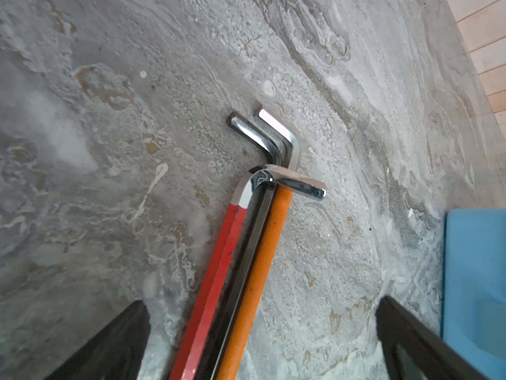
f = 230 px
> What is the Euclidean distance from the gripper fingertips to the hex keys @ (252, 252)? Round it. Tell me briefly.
Distance from the fingertips to the hex keys @ (252, 252): 4 centimeters.
